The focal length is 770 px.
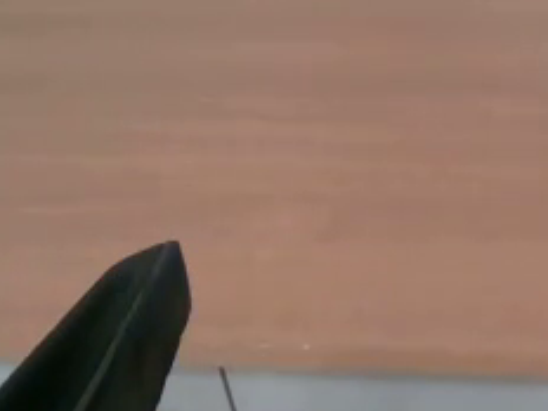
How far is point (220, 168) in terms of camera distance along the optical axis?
1.650 feet

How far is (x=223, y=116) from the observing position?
55.3 centimetres

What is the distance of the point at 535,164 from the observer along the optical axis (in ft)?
1.508

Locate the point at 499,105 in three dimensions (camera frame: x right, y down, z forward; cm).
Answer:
(15.5, -7.0, 51.9)

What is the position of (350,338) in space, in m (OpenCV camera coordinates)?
(0.037, 0.064, 0.366)

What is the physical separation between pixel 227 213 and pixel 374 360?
0.485ft

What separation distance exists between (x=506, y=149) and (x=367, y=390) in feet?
0.660

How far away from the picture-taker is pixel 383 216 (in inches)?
17.33

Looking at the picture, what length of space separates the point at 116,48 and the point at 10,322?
30.6cm

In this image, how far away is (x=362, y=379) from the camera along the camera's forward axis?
353mm

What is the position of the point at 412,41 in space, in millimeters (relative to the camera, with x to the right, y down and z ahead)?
(110, -129, 611)

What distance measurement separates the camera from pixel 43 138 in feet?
1.839

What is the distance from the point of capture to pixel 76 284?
1.415 feet

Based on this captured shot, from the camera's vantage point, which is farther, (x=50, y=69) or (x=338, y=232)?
(x=50, y=69)

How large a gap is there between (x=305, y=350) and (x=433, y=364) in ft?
0.202

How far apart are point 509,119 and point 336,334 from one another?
0.222 meters

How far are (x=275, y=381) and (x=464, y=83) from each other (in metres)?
0.284

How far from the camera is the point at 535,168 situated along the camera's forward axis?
1.500 ft

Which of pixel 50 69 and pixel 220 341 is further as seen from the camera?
pixel 50 69

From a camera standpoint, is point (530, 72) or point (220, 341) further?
point (530, 72)

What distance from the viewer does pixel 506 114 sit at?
51.0 cm
